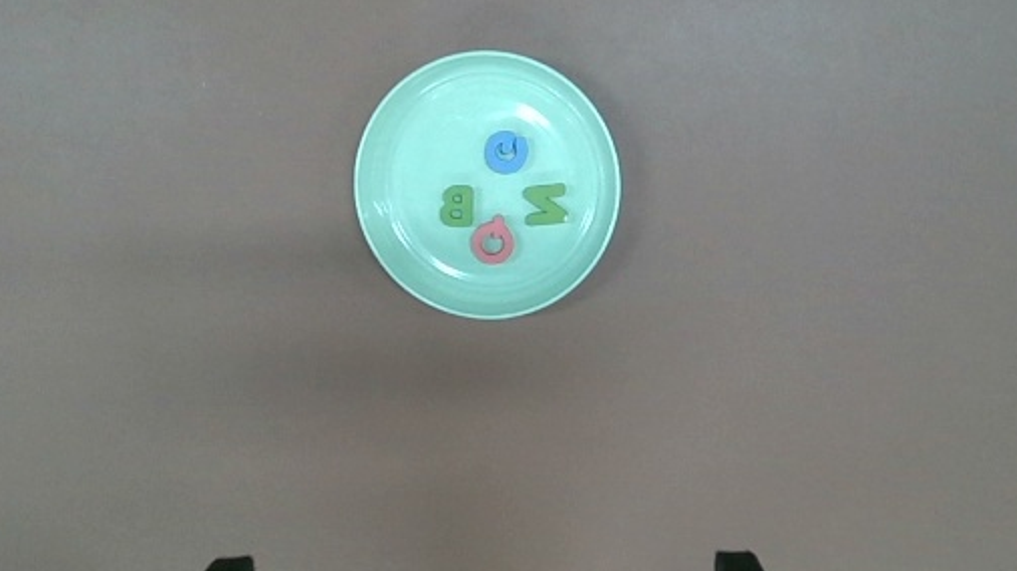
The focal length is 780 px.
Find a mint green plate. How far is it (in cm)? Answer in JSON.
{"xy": [485, 169], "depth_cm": 59.7}
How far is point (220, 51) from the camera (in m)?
0.596
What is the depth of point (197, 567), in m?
0.691
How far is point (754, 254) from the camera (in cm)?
60.0
